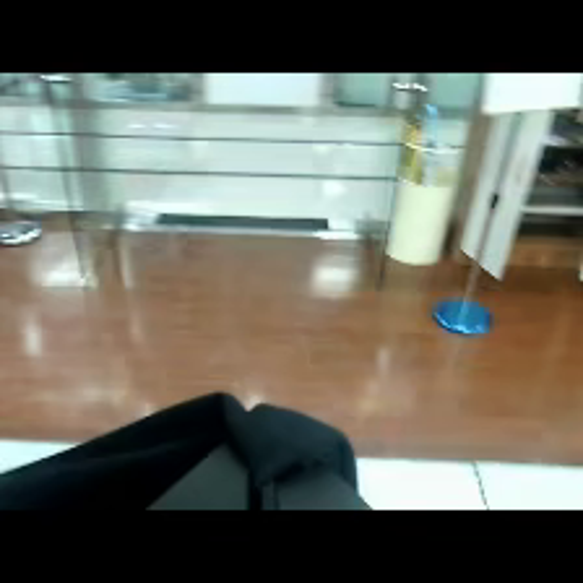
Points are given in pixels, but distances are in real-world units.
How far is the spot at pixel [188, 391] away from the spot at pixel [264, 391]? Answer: 13.5 cm
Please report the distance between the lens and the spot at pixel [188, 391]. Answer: 106.8 cm
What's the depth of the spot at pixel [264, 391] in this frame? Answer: 107.4 cm
